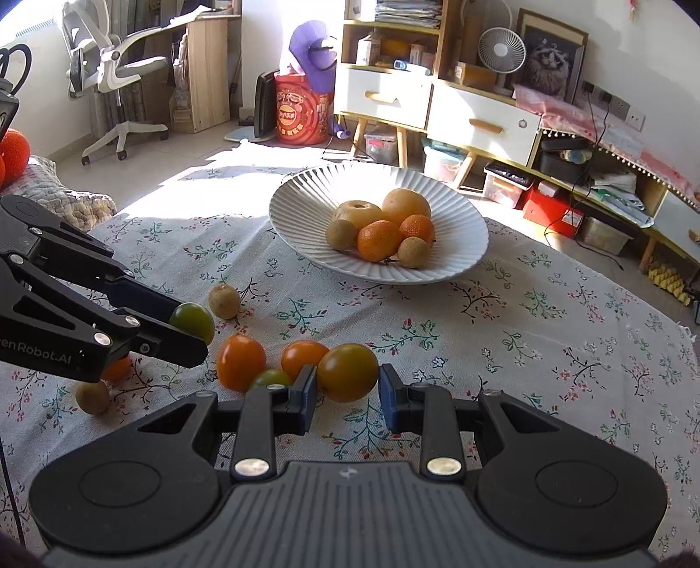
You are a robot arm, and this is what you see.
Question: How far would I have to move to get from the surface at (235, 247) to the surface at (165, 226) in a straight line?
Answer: approx. 4 inches

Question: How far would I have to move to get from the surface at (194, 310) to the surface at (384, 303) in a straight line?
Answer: approx. 6 inches

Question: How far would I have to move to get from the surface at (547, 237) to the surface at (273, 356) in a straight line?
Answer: approx. 43 inches

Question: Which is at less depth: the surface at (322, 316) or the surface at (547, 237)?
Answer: the surface at (322, 316)

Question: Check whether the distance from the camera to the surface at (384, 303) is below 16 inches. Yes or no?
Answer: yes

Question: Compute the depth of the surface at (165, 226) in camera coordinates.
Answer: approx. 12 inches

